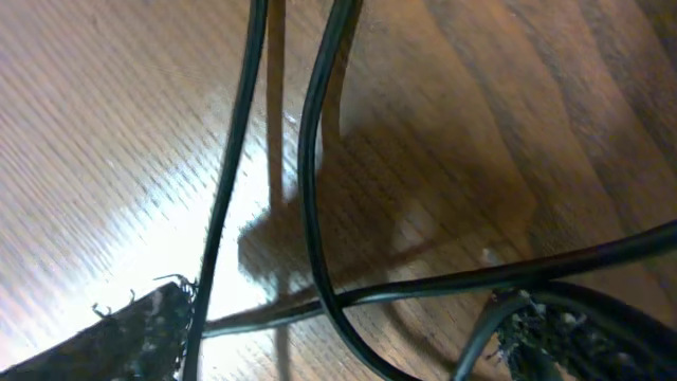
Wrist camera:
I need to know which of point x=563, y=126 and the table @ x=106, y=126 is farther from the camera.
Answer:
the table @ x=106, y=126
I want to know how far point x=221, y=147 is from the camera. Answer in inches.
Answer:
4.2 inches
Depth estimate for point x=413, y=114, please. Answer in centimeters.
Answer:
9.2 centimeters
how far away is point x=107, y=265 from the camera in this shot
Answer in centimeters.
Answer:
12.7 centimeters
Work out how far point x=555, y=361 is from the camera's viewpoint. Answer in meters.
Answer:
0.074 meters
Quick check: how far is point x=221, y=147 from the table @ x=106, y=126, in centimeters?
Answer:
4.2 centimeters
